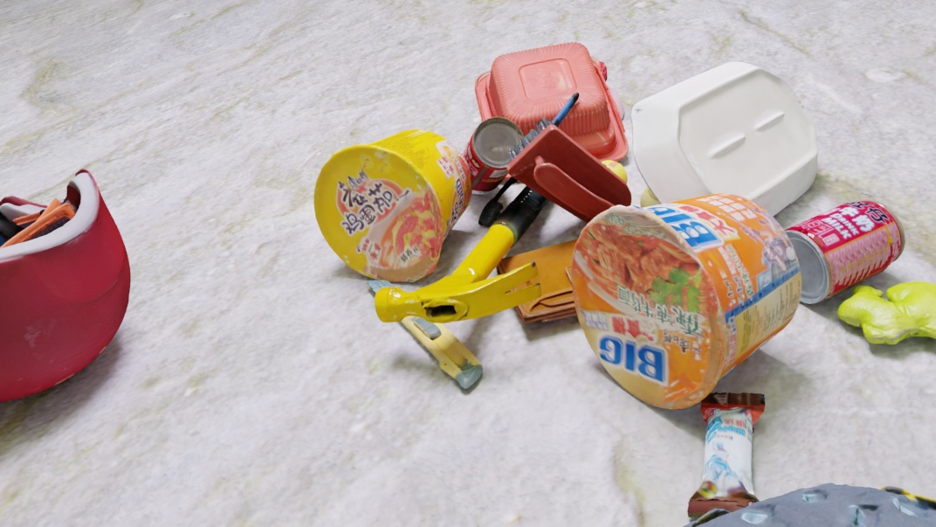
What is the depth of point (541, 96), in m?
0.917
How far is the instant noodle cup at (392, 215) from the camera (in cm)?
79.4
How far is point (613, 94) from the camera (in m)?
1.044
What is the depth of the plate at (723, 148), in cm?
78.1
